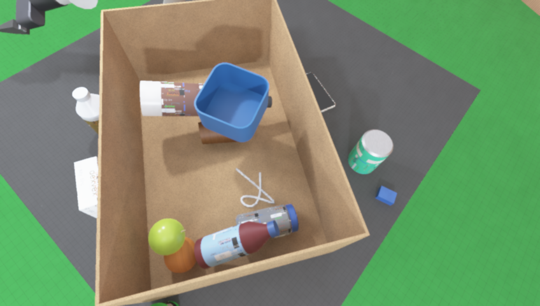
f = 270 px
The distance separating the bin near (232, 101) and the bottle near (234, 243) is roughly 30 centimetres.
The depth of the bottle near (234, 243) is 50 centimetres.
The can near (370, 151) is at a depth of 62 centimetres.
